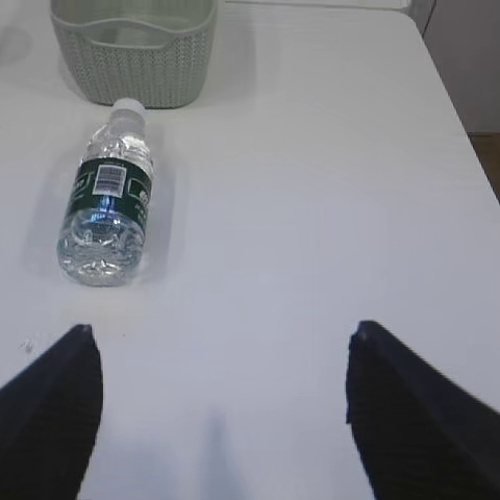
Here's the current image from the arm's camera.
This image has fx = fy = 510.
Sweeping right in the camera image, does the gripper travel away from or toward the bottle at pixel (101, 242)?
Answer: away from
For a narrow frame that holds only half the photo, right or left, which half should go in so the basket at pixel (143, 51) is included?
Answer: left
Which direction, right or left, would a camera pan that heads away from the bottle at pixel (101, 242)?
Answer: right
